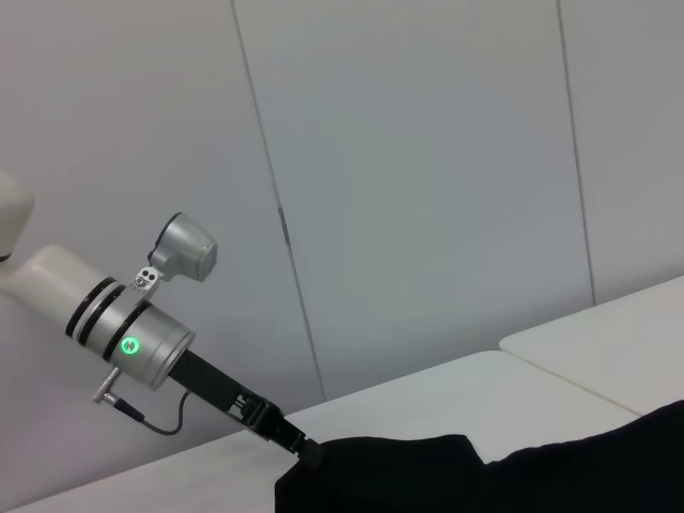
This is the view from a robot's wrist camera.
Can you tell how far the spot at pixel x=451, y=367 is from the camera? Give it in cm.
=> 75.8
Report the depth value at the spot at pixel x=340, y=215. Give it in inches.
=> 30.2
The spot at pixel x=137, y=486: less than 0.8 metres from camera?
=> yes
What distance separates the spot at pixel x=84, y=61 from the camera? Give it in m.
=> 0.662
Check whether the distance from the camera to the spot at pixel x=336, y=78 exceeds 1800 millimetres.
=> no
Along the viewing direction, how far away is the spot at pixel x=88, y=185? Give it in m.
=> 0.688
